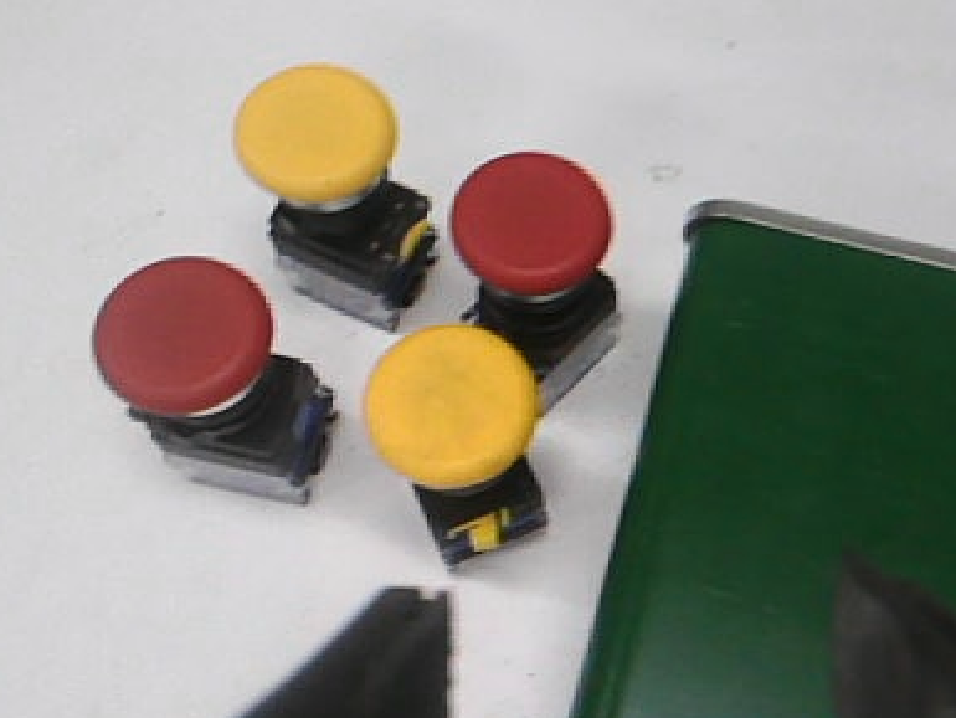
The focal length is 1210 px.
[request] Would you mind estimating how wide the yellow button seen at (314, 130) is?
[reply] 3.8cm
